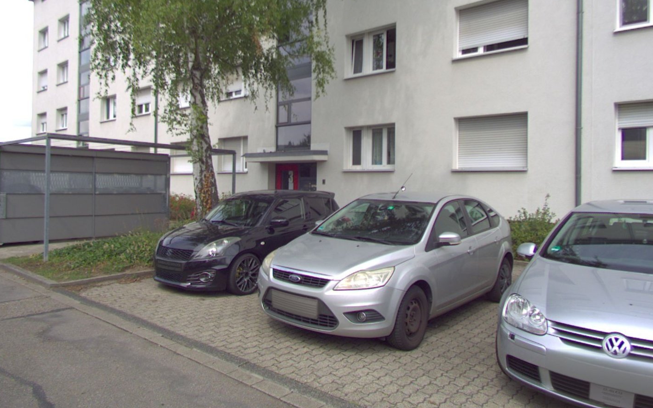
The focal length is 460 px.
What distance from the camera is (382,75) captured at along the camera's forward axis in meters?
13.0

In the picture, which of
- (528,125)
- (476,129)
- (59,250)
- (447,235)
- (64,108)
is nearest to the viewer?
(447,235)

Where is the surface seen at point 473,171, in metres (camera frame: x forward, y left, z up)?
(11.60, -3.57, 0.78)

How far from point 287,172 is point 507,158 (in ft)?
25.8

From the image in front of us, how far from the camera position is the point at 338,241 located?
521 centimetres

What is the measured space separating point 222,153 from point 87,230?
159 inches

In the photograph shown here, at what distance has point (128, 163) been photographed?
12107 millimetres

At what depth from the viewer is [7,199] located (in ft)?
32.3

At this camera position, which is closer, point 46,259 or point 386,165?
point 46,259

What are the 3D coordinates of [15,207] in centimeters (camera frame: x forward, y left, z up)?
(998, 710, -8)

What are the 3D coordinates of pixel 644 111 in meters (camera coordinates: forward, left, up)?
(9.75, -6.35, 1.84)

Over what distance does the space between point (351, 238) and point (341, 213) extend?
34.0 inches

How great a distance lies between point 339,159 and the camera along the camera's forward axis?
14.1 meters

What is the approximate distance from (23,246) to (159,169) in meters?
3.94

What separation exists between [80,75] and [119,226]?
1814cm

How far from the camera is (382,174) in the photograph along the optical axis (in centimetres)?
1314

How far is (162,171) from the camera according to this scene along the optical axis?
13.0m

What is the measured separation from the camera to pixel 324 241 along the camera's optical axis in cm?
526

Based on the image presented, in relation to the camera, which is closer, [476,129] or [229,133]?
[476,129]

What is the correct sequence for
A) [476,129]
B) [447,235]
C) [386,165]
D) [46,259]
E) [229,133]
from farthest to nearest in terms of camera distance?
1. [229,133]
2. [386,165]
3. [476,129]
4. [46,259]
5. [447,235]

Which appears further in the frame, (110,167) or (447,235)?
(110,167)

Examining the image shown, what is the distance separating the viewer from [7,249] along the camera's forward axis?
9830 mm

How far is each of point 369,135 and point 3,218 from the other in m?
9.65
